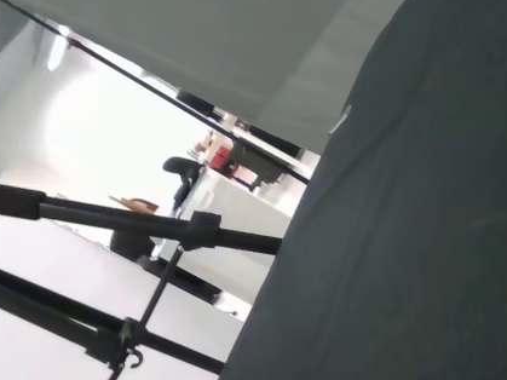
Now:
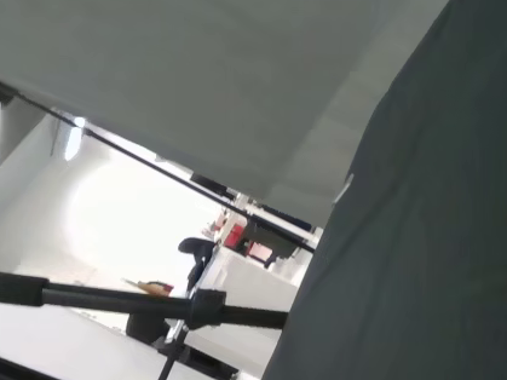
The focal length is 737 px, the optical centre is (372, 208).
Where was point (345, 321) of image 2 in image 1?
[343, 250]
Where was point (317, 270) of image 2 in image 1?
[313, 197]
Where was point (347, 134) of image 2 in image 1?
[340, 61]
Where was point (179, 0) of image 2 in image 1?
out of view
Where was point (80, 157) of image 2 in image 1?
[62, 67]
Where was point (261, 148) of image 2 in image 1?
[252, 70]
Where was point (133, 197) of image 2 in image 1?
[117, 112]
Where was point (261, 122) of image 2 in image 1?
[253, 44]
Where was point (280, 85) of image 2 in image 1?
[273, 6]
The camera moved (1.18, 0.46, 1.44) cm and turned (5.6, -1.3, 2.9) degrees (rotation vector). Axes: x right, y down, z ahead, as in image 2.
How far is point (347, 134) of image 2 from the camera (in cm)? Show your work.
Match in image 1: (340, 61)
Lens distortion: small
Without the rotation = (340, 61) rotated by (-5.6, 1.3, -2.9) degrees = (352, 136)
Parallax in x = 352 - 347 = 5 px, too small to triangulate
Depth ≈ 235.3 cm
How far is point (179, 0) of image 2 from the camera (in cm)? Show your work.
Match in image 1: out of view, so can't triangulate
Depth ≈ 193.2 cm
